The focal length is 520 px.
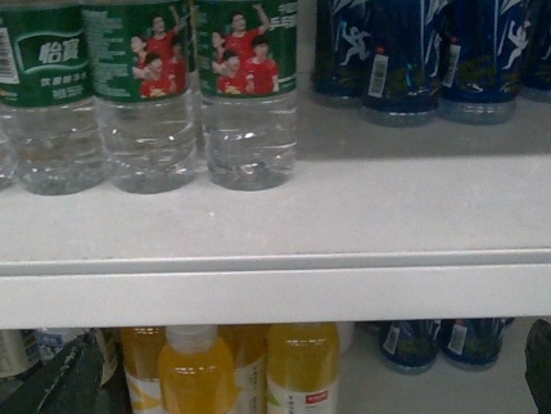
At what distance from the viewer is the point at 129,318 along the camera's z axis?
0.877 ft

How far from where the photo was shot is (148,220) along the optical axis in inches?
12.16

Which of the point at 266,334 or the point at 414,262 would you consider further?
the point at 266,334

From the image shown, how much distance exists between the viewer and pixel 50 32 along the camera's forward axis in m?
0.29

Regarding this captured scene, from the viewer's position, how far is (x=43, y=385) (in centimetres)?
7.9

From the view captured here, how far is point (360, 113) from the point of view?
498 mm

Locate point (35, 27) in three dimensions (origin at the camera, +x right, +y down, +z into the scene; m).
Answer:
(-0.135, -0.101, 0.291)

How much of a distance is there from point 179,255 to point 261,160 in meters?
0.10

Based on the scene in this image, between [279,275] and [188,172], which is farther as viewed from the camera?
[188,172]

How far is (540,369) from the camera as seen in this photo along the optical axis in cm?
9.6

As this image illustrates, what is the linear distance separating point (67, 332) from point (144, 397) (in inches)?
4.10

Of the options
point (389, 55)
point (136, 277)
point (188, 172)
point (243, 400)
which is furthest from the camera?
point (243, 400)

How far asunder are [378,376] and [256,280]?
384mm

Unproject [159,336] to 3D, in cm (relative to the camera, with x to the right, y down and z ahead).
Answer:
(-10.0, 11.1, 43.5)

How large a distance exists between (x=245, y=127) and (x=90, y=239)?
116 mm

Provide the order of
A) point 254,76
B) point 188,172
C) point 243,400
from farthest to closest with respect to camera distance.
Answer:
point 243,400
point 188,172
point 254,76

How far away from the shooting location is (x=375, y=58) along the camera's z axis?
453 millimetres

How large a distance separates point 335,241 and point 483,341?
38.6 cm

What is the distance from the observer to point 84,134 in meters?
0.33

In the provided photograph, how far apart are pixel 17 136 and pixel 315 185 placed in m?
0.20

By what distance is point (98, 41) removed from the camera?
0.29 meters

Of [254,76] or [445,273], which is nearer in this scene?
[445,273]

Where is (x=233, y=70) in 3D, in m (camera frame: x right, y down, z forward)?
(-0.025, -0.079, 0.304)
